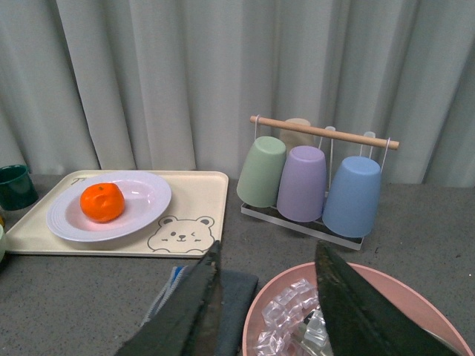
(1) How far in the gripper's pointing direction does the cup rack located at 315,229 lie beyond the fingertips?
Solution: 13.2 inches.
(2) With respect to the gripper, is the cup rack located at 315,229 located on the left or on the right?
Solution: Right.
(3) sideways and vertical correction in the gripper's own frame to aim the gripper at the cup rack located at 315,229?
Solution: 5.1 inches right and 10.4 inches down.
